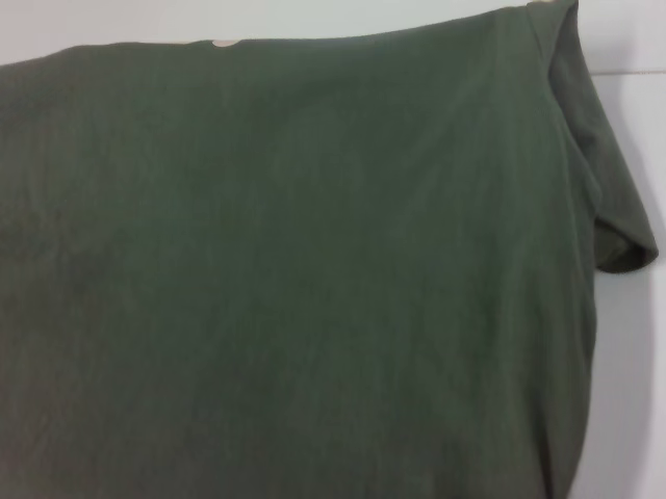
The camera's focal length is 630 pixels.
Which of the spot at pixel (271, 278) or the spot at pixel (98, 214) is the shorter distance from the camera?
the spot at pixel (271, 278)
The spot at pixel (151, 284) vs the sleeve near (625, 228): is the first one nearer the camera? True or false?
false
Which is at less depth: the spot at pixel (39, 447) or the spot at pixel (143, 124)?
the spot at pixel (39, 447)
Camera distance of the spot at pixel (352, 205) (cm)?
28.5 centimetres
In the actual world, the sleeve near (625, 228) is how far from the spot at pixel (143, 124) (cm)?
25.1 centimetres
What depth does the camera see the spot at pixel (466, 142) at (cm)?
28.4 centimetres
In the actual world, the spot at pixel (352, 205) is how far from the spot at pixel (39, 447) (cm)?
16.4 centimetres
